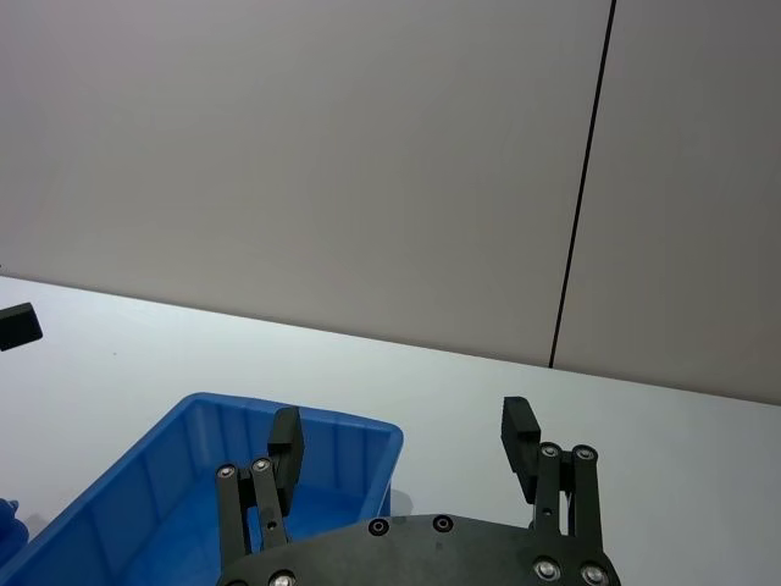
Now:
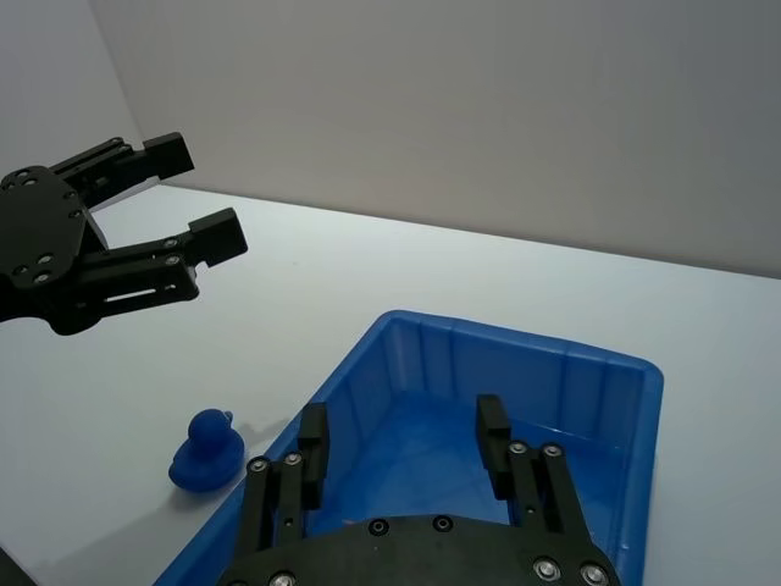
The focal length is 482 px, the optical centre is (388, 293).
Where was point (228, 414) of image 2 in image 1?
[14, 503]
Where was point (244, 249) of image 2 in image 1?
[39, 336]
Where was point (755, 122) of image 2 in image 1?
[487, 248]
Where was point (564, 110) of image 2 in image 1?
[359, 228]
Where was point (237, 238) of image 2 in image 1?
[32, 327]
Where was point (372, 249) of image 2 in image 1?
[195, 340]
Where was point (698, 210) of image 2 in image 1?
[460, 309]
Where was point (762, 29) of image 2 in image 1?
[480, 187]
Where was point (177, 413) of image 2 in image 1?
out of view
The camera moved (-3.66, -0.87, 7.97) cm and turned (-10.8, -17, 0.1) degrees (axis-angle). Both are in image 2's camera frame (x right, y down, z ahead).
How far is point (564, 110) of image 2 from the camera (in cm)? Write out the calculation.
Same point in image 1: (359, 228)
Lens distortion: small
Corrected for the turn = (359, 228) rotated by (10.8, 17, -0.1) degrees = (506, 128)
Parallax in x = 506 - 564 = -58 px
Pixels from centre = 506 - 388 = 118 px
Depth = (focal length * move right - pixels from centre * move ahead) / parallax = (482 * (-3.66) - 118 * 7.97) / (-58) = (-1764.12 - 940.46) / (-58) = -2704.58 / (-58) = 46.6 cm
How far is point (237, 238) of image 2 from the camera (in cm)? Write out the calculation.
Same point in image 1: (32, 327)
Lens distortion: small
Corrected for the turn = (32, 327) rotated by (10.8, 17, -0.1) degrees = (217, 237)
Parallax in x = 217 - 237 = -20 px
Pixels from centre = 217 - 388 = -171 px
Depth = (focal length * move right - pixels from centre * move ahead) / parallax = (482 * (-3.66) - (-171) * 7.97) / (-20) = (-1764.12 - (-1362.87)) / (-20) = -401.25 / (-20) = 20.1 cm
